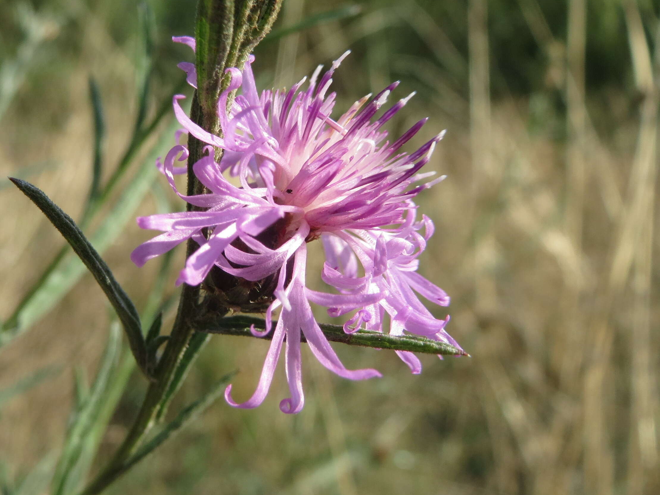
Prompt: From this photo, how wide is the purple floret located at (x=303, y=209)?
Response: My estimate is 0.04 m.

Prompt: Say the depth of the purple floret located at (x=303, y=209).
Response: Looks like 0.09 m.

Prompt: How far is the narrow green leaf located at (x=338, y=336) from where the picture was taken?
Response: About 0.09 m from the camera.

